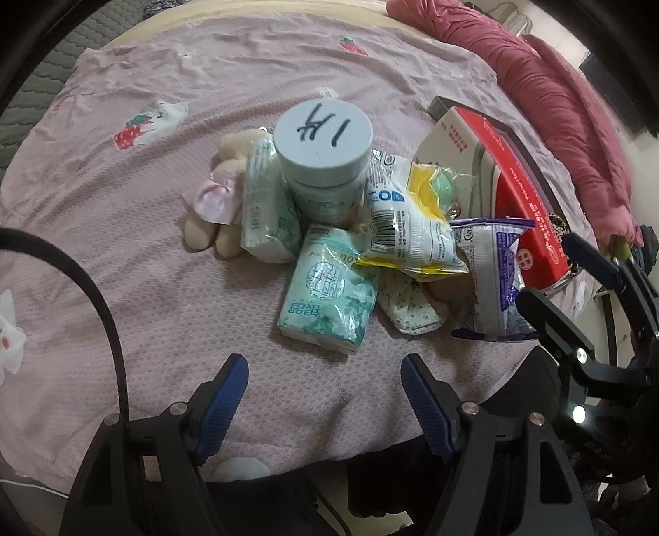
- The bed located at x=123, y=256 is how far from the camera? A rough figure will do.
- I'd estimate 15 cm.
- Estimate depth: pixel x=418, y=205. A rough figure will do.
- Depth: 15 cm.
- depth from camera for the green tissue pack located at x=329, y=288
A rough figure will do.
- I'd estimate 15 cm.
